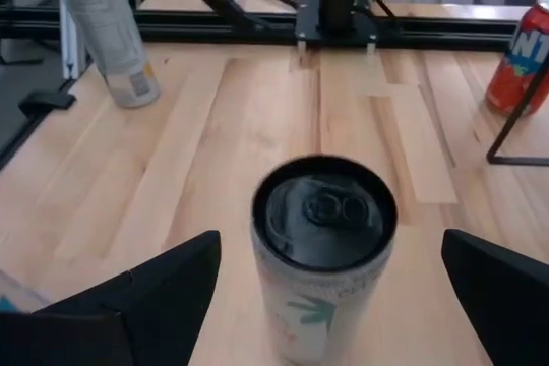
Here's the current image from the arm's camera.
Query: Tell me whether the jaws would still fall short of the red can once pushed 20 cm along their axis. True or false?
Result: true
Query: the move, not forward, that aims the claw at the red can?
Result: right by 23.4 cm and up by 9.7 cm
